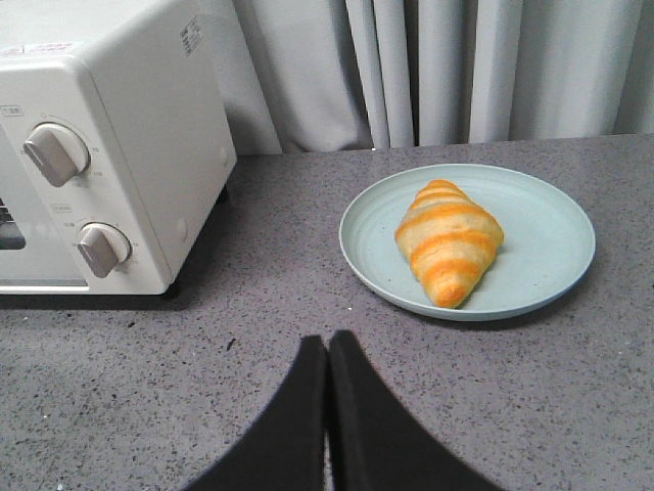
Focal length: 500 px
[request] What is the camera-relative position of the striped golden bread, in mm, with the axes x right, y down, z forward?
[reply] (88, 2, 376)
